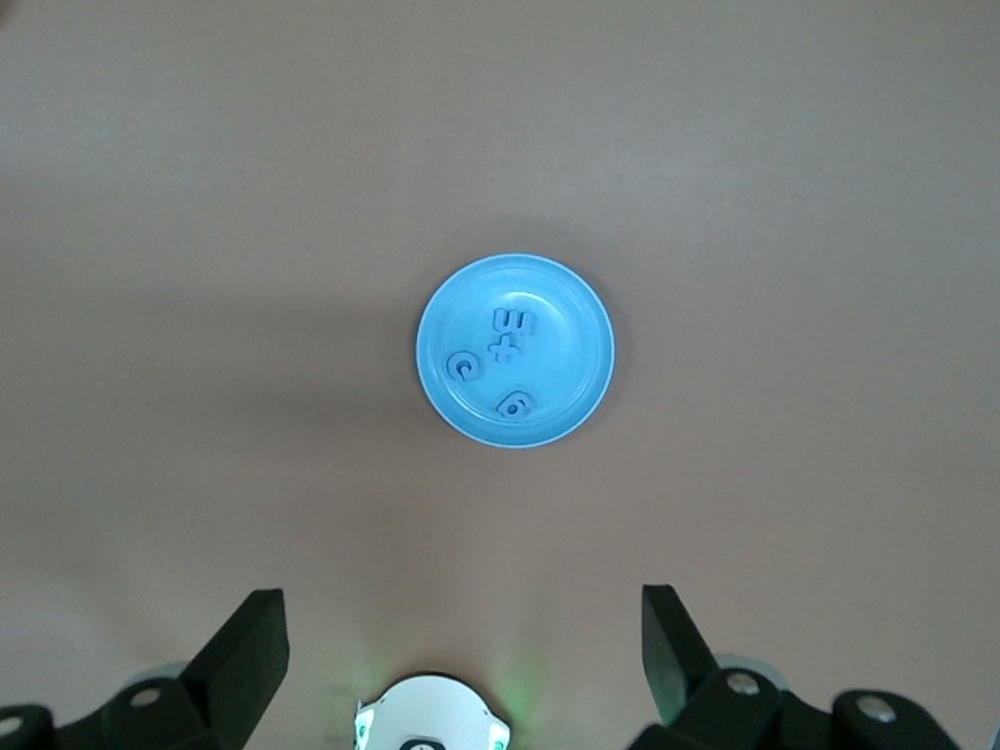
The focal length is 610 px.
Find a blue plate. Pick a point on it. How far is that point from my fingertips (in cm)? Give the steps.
Where the fingertips would meet: pixel (463, 597), depth ~ 16.4 cm
Blue plate: pixel (516, 336), depth ~ 61.6 cm
Ahead = object depth - fingertip depth = 61.6 - 16.4 = 45.2 cm
Right of the fingertips ~ 2.4 cm
Down from the fingertips ~ -10.1 cm
Straight-line distance = sqrt(ahead**2 + right**2 + down**2) = sqrt(45.2**2 + 2.4**2 + (-10.1)**2) = 46.4 cm
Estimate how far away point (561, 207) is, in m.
0.589
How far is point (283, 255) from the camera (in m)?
0.610
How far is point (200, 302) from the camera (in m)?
0.625
